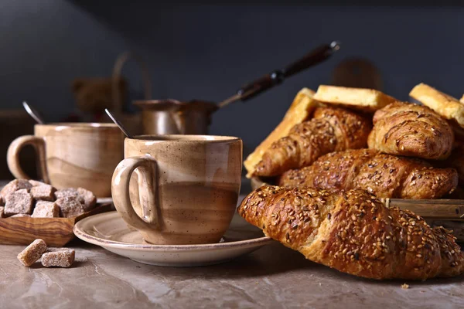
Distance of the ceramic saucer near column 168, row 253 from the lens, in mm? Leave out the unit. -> 577
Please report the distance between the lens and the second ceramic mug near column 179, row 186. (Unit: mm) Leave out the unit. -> 599
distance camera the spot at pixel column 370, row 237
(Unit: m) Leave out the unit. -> 0.571
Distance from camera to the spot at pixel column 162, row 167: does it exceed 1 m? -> nope
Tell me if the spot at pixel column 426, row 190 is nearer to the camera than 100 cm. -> yep
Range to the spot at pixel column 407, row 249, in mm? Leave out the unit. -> 573
